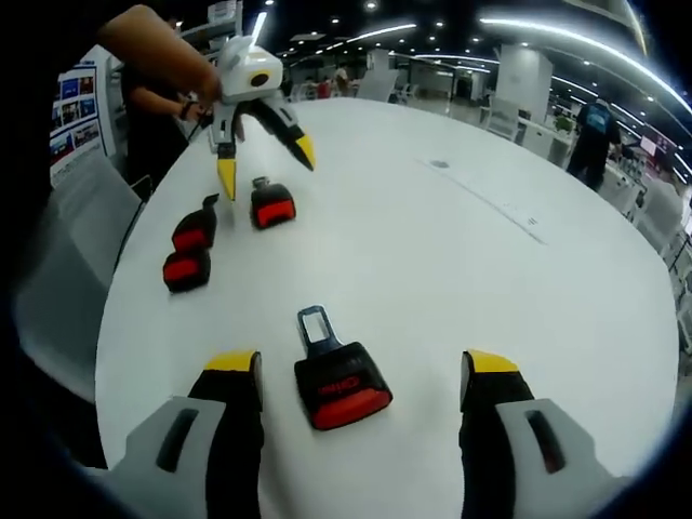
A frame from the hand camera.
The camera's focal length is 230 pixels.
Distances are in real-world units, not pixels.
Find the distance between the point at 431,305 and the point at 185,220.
approximately 29.4 cm
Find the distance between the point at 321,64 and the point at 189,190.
approximately 585.9 cm
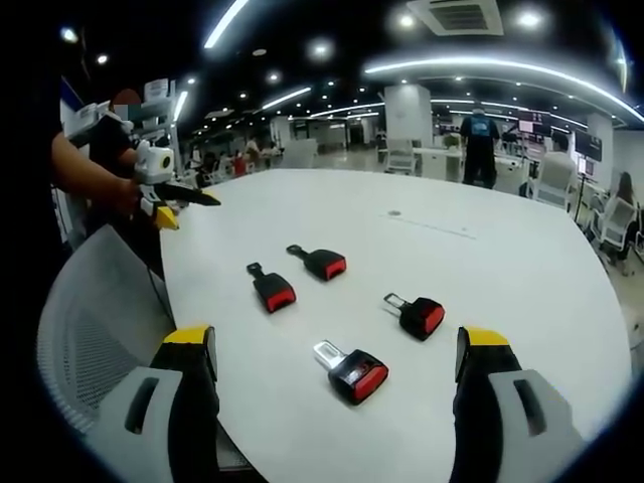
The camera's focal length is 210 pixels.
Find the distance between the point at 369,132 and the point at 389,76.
approximately 183.8 cm
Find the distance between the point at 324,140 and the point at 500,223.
approximately 640.3 cm
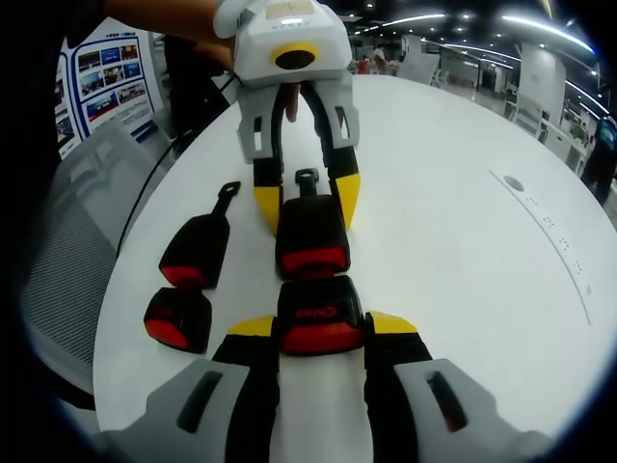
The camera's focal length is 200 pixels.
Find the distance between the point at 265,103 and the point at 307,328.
approximately 15.7 cm
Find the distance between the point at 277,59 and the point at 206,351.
approximately 20.4 cm
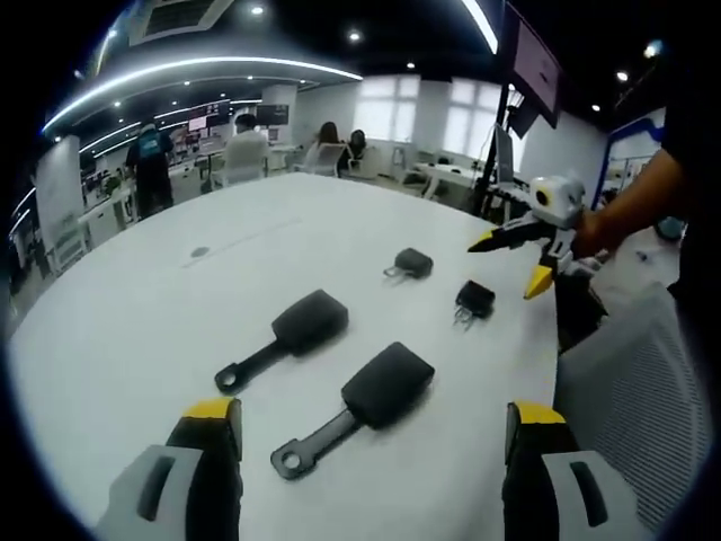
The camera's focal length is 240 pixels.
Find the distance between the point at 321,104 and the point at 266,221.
approximately 583.4 cm
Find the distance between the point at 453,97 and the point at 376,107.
approximately 161.9 cm
